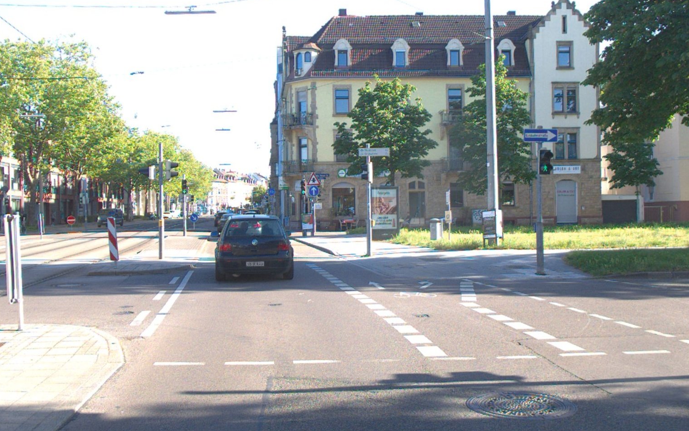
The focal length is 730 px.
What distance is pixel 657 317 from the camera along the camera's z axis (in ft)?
32.8

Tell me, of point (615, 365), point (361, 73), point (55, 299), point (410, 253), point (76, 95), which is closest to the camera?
point (615, 365)

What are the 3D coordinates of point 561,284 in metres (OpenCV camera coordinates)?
(4.36, 1.31, 14.75)

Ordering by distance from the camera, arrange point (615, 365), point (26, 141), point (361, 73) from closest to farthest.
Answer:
point (615, 365), point (361, 73), point (26, 141)

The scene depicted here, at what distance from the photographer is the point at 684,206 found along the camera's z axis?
58982 mm

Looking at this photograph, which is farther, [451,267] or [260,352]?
[451,267]

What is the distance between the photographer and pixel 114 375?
6.66 metres

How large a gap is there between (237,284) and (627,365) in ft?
32.1

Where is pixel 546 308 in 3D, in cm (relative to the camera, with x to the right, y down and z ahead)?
(305, 134, 1110)

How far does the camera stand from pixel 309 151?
5734cm

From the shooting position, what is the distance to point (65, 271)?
63.2ft

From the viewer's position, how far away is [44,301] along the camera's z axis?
41.4 feet

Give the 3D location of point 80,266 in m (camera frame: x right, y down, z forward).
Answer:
(-7.72, 1.42, 21.26)

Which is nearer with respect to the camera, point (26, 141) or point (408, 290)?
point (408, 290)

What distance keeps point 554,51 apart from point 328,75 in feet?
59.3

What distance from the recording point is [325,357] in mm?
7626

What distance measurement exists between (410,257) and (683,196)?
44.4 m

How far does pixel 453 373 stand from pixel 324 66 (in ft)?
171

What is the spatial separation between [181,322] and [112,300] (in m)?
3.13

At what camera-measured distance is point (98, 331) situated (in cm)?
875

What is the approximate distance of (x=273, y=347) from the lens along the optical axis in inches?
322

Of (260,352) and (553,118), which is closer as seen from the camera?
(260,352)

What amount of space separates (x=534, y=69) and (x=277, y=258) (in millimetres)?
47537
